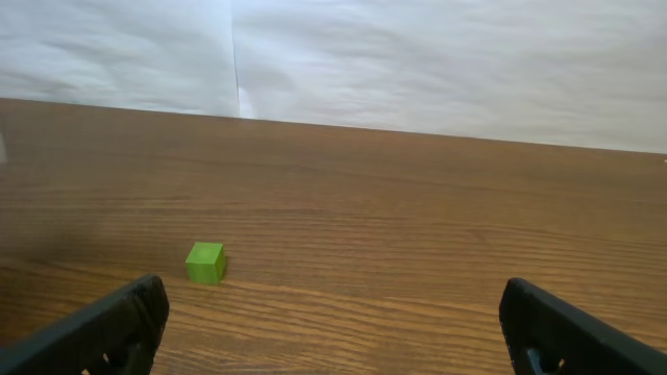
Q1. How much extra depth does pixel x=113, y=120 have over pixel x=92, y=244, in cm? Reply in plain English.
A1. I'd say 25.9 centimetres.

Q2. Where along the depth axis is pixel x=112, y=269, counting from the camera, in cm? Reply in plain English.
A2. 32.4 centimetres from the camera.

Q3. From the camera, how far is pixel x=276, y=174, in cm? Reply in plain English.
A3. Approximately 48.4 centimetres.

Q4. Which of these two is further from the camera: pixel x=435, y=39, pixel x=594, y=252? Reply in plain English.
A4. Pixel x=435, y=39 sits farther back.

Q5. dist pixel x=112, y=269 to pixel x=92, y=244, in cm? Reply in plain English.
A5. Just about 5.0 centimetres.

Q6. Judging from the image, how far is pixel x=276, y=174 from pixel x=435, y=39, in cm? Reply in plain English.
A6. I'd say 32.9 centimetres.

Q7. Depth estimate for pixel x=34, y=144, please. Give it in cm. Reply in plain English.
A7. Estimated at 52.0 centimetres.

